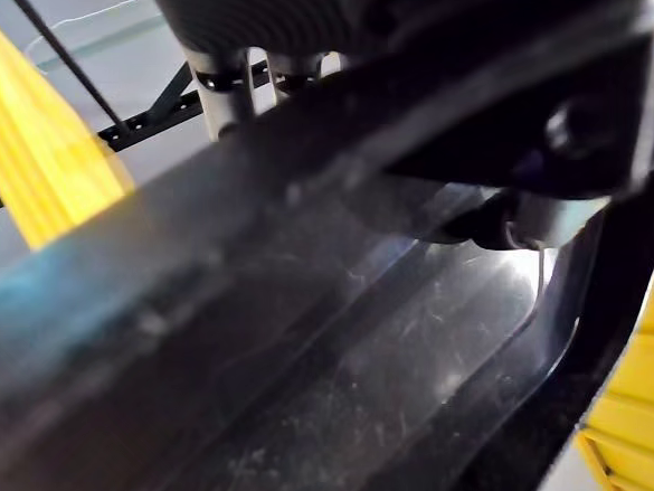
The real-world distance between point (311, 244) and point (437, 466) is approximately 0.10 m.
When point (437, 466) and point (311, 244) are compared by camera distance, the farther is point (437, 466).
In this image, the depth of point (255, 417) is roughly 0.08 m.
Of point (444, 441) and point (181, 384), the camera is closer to point (181, 384).
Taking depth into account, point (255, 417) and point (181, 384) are 0.02 m apart.
